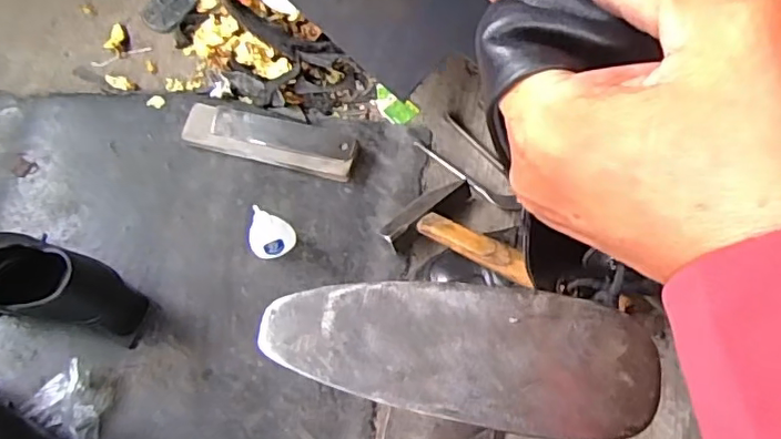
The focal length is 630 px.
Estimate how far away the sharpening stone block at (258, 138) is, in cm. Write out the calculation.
Edges: (186, 119), (354, 159)
Actual size ≈ 18.2 cm
Size in the image = √((354 - 186)² + (159 - 119)²) = 173 px
Distance = focal length × actual size / size in the image = 630 × 18.2 / 173 = 66.3 cm
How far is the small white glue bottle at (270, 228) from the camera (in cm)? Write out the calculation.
Edges: (258, 205), (258, 257)
Actual size ≈ 4.9 cm
Size in the image = 257 - 205 = 52 px
Distance = focal length × actual size / size in the image = 630 × 4.9 / 52 = 59.4 cm
